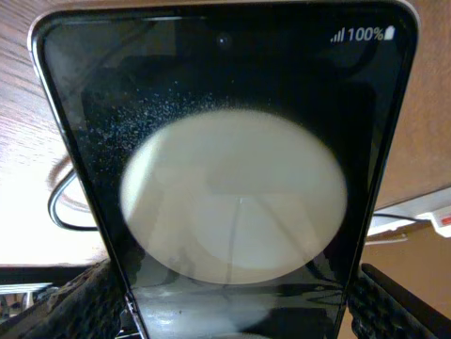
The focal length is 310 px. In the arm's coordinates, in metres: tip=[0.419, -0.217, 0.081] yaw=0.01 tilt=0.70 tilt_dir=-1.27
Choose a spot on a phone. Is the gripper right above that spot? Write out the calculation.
Phone: at (226, 102)
Going straight down, the gripper lands at: (240, 278)
Gap right in the image ≈ 0.004 m
Gap up in the image ≈ 0.049 m
Image right, in the arm's axes = (cos(yaw), sin(yaw)) = (cos(0.01), sin(0.01)) = (1.000, 0.010)
Image up, in the arm's axes = (-sin(yaw), cos(yaw)) = (-0.010, 1.000)
Move = gap right × image right + gap up × image up = 0.004 × (1.000, 0.010) + 0.049 × (-0.010, 1.000) = (0.004, 0.049) m
Target = tip + move = (0.419, -0.217) + (0.004, 0.049) = (0.423, -0.168) m
Length of the move = √(0.004² + 0.049²) = 0.049 m
Lined up (within 0.02 m)? 0.049 ≥ 0.02, so no
